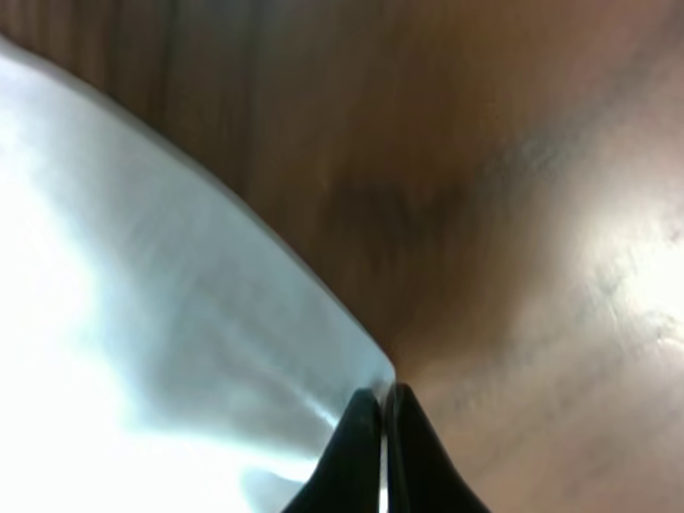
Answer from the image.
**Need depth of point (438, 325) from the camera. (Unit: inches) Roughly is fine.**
4 in from the camera.

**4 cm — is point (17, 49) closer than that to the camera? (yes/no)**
No

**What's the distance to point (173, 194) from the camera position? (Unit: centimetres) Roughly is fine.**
Approximately 9 cm.

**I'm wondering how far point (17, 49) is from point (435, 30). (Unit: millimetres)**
Roughly 75 mm in a straight line.

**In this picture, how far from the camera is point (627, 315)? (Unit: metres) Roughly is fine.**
Estimated at 0.08 m.

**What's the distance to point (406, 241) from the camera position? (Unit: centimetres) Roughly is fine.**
Somewhere near 8 cm.

